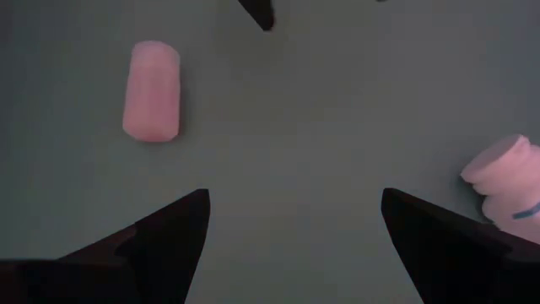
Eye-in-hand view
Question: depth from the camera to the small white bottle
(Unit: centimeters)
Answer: 16.7 cm

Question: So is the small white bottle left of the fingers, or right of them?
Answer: left

